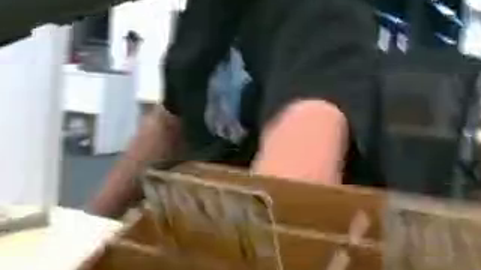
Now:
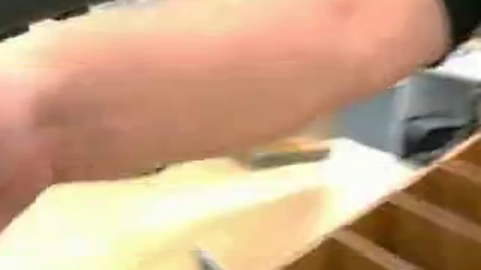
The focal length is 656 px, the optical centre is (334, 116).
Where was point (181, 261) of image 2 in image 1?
out of view
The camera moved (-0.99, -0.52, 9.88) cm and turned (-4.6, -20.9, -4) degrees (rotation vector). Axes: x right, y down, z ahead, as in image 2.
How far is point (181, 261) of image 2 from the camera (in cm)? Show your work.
Match in image 1: out of view, so can't triangulate
Estimated depth ≈ 41.8 cm
